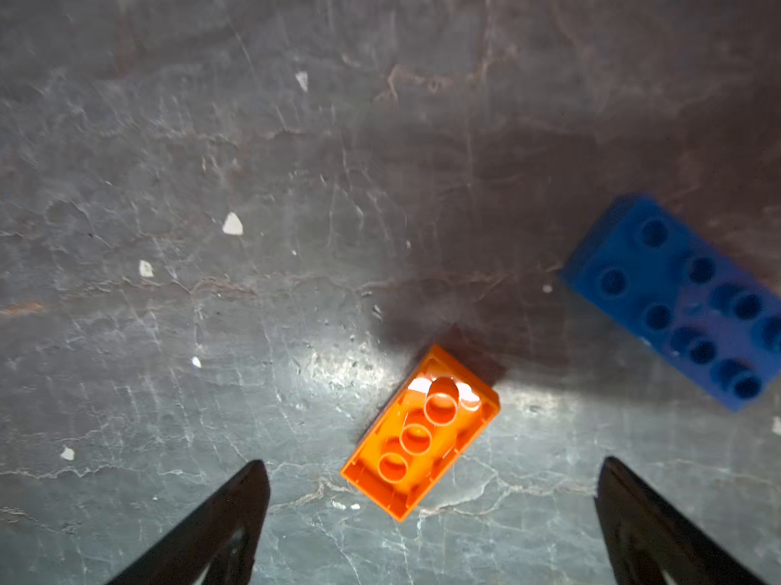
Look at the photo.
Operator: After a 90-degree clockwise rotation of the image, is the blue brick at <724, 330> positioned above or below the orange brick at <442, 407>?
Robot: Below.
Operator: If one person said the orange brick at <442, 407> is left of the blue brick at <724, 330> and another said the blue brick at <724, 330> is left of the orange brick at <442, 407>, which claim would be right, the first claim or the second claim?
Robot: The first claim.
